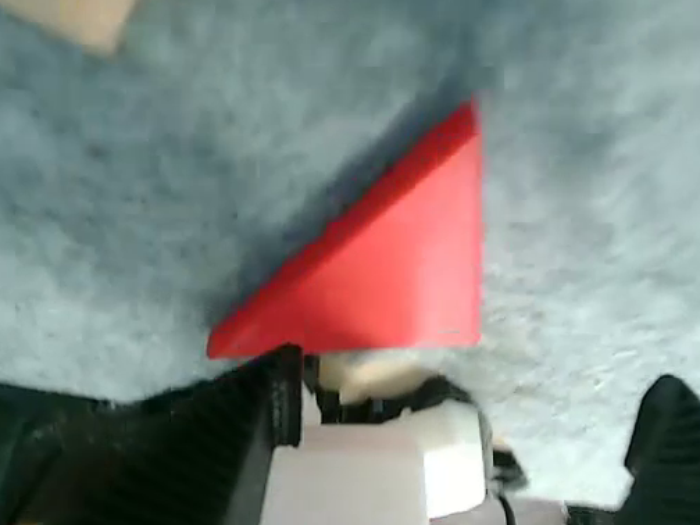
Question: How far does the surface at (x=171, y=42) sit from the surface at (x=139, y=124) (metres)? Format: JSON
Answer: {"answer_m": 0.018}

Question: is the surface at (x=245, y=211) more distant from the lens than the surface at (x=574, y=27)
Format: JSON
Answer: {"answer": true}

Question: Estimate how far the surface at (x=309, y=322) lies from the surface at (x=245, y=211) in the physical scene. Answer in metres. Format: JSON
Answer: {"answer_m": 0.035}

Question: nearer the camera? the surface at (x=245, y=470) or the surface at (x=693, y=192)
Format: JSON
Answer: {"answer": "surface at (x=245, y=470)"}

Question: Does the camera see the surface at (x=309, y=322) from a shorter distance than the surface at (x=139, y=124)? Format: JSON
Answer: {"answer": false}

